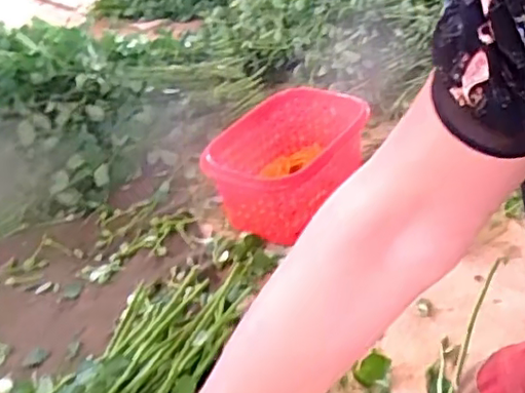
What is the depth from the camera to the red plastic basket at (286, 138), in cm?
96.2
